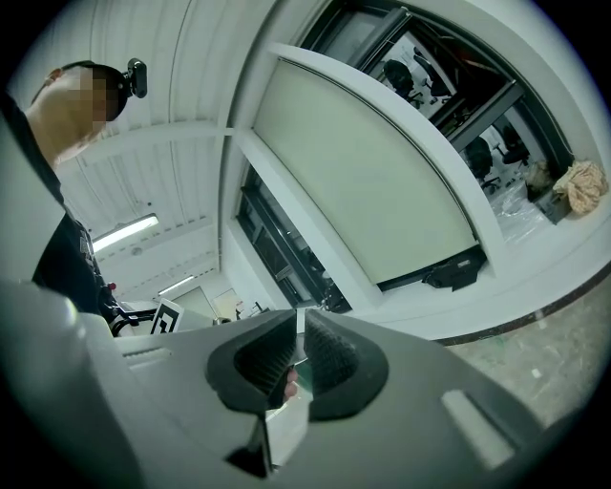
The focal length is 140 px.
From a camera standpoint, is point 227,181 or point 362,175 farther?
point 227,181

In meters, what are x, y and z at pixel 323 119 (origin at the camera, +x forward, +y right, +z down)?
(0.753, 0.114, -0.768)

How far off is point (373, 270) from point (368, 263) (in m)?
0.07

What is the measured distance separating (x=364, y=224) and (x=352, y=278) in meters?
0.36

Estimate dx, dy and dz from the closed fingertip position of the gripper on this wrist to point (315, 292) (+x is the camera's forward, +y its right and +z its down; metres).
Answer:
(1.579, 0.132, 0.583)

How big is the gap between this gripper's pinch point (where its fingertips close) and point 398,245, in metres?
0.86

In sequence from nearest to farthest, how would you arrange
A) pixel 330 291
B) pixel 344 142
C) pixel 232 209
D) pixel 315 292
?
pixel 344 142
pixel 330 291
pixel 315 292
pixel 232 209

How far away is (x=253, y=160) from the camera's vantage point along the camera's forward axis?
3.902 feet

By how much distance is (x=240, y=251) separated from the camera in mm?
2329

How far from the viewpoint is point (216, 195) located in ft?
6.11

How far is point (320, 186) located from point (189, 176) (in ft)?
5.68

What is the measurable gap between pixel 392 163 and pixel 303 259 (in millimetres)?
1390

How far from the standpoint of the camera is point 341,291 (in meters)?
1.12

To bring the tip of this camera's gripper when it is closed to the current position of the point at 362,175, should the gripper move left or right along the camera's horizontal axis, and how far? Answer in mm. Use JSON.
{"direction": "right", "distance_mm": 337}

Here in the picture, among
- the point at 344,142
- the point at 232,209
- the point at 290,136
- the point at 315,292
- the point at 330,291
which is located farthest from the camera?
the point at 232,209

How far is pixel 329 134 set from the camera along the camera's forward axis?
2.532 ft

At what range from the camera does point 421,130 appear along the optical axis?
1.241ft

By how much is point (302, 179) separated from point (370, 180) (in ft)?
1.73

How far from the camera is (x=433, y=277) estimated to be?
25.29 inches

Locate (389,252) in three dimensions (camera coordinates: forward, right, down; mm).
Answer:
(815, 526, 75)

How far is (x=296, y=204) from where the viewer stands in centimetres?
103.3

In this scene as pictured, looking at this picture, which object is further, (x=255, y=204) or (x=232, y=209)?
(x=232, y=209)

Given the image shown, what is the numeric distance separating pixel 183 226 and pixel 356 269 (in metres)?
2.81

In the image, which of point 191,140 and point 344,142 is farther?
point 191,140

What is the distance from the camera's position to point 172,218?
1.78 meters

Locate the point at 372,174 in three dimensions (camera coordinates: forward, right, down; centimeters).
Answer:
(71.8, 37.7, -37.0)

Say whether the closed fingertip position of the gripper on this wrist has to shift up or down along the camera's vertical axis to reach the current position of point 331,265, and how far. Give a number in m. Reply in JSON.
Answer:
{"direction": "down", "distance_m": 0.131}
